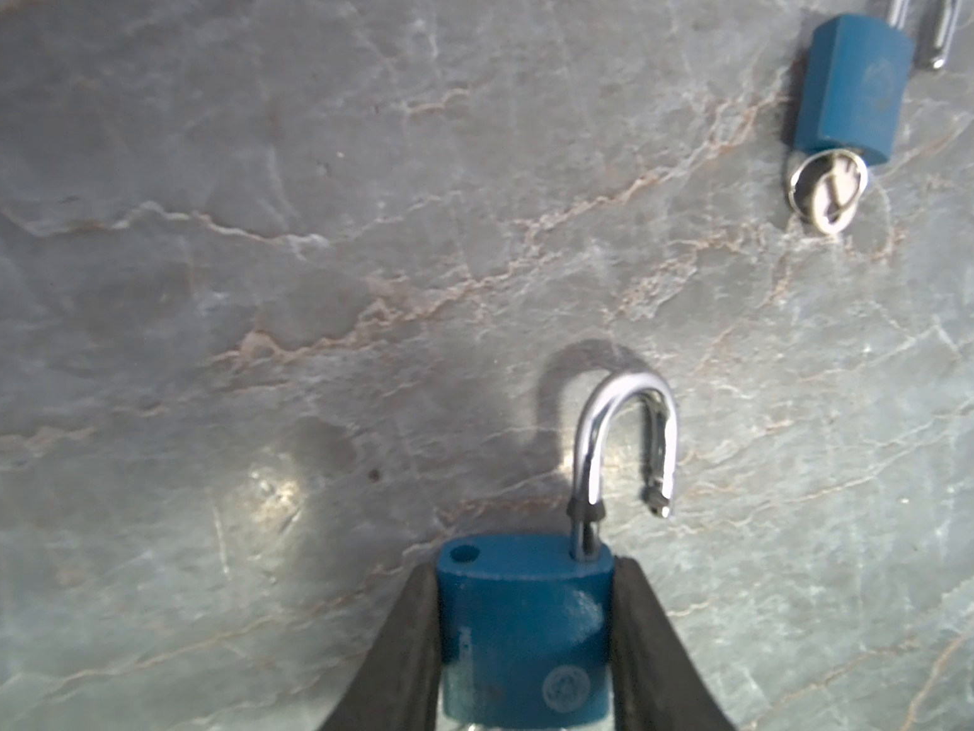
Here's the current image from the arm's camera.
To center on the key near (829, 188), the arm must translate right.
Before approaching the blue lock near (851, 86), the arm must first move 8 cm right and 9 cm up.
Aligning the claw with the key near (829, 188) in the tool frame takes 8 cm right and 7 cm up.
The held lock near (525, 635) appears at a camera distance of 8 cm.
